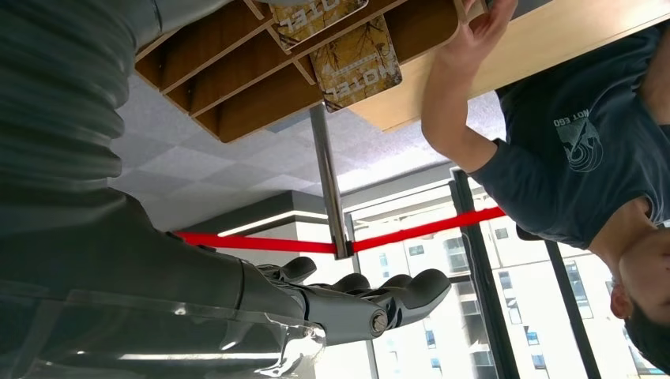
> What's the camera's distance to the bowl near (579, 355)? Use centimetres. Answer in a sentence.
I don't see any bowl in this image.
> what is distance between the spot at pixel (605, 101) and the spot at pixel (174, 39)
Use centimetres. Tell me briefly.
Estimated: 71.6 cm.
